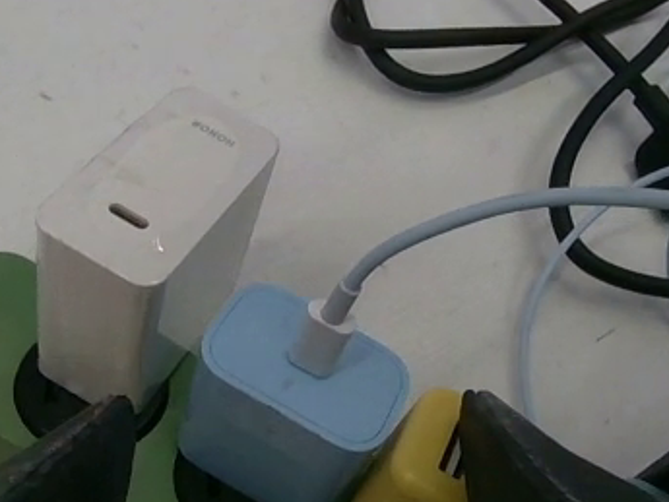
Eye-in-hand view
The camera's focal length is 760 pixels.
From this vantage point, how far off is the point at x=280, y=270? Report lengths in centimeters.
About 24.7 centimeters
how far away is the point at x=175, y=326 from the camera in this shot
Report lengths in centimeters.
About 16.7 centimeters
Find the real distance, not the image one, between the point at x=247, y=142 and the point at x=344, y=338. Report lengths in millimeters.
About 51 millimeters
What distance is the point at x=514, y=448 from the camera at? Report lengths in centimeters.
About 11.1 centimeters
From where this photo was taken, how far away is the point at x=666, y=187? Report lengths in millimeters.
About 286 millimeters
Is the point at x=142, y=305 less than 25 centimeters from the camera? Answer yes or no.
Yes
